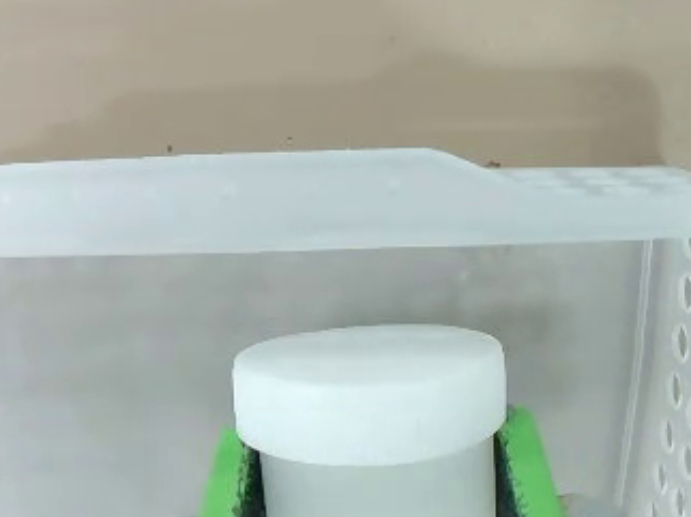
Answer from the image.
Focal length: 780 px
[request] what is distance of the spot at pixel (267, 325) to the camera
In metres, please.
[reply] 0.176
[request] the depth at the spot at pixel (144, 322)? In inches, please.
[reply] 7.0
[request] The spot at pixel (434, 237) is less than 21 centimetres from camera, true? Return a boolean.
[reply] true
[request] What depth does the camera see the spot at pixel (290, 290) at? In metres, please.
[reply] 0.173
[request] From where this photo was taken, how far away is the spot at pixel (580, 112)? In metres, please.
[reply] 0.160
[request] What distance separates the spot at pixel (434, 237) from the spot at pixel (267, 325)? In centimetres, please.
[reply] 9.0
